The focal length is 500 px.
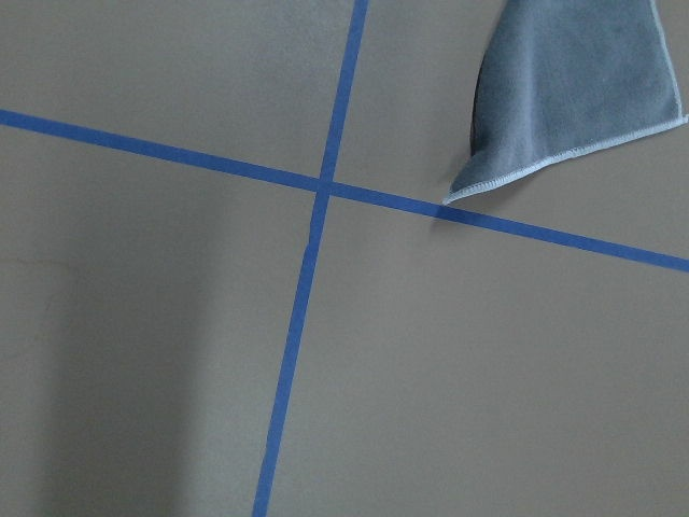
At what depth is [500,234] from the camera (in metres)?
0.383

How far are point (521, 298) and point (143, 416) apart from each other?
0.290m

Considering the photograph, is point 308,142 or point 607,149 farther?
point 607,149

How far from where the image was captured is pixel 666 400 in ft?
1.309

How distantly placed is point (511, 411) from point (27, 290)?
0.359m

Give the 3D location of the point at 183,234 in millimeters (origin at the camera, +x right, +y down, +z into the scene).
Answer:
(-114, -16, 351)

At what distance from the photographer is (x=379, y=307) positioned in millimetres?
369

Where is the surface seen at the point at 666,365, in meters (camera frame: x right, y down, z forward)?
(0.259, 0.088, 0.400)

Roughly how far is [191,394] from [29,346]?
11.2 cm

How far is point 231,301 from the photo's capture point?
1.165 feet

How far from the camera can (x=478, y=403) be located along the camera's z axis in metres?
0.378

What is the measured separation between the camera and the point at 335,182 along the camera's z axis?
14.41 inches

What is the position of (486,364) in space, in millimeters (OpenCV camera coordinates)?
(107, 82, 380)

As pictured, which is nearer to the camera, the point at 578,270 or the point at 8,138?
the point at 8,138

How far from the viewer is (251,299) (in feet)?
1.171

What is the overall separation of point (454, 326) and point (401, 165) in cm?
12.8

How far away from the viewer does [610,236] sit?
395 mm

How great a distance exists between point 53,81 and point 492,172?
0.309 meters

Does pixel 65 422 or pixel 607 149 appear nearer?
pixel 65 422

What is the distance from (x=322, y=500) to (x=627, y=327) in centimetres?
27.1

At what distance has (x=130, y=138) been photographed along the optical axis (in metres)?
0.347
